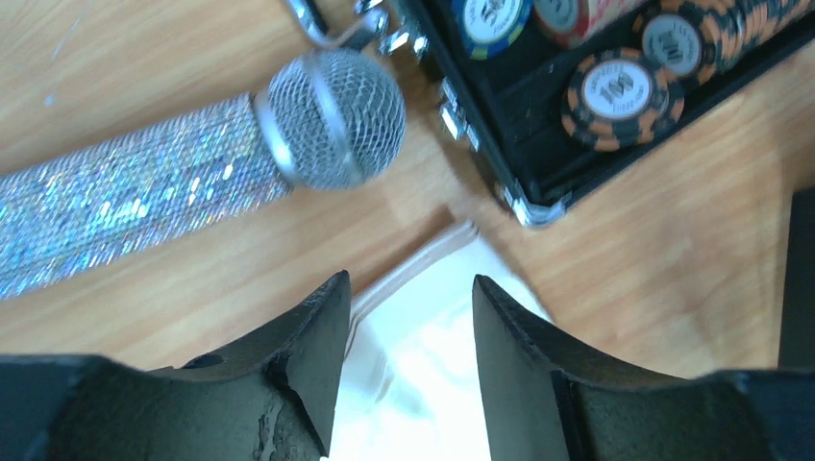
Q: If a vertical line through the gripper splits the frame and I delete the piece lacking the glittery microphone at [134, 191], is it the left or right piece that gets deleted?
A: right
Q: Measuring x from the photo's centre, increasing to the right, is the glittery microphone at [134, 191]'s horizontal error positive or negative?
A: negative
